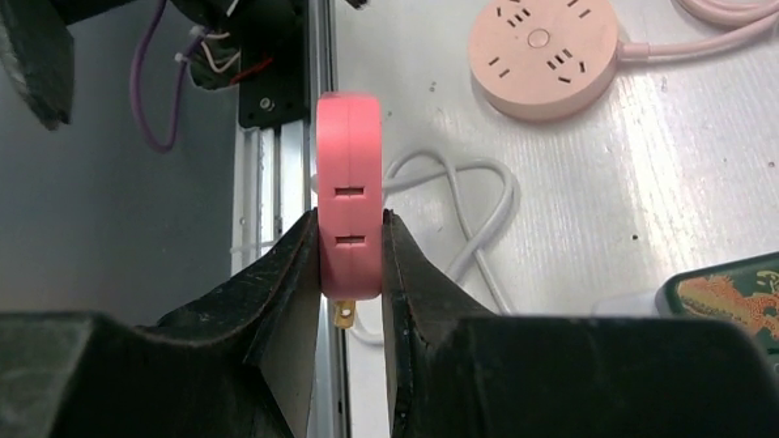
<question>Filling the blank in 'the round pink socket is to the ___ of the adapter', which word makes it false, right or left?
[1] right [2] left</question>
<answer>2</answer>
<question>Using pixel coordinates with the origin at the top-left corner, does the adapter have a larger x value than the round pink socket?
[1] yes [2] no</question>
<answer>2</answer>
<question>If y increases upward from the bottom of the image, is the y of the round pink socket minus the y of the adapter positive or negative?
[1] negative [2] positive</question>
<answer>2</answer>
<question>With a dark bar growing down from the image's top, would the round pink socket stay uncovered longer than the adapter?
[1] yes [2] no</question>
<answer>2</answer>
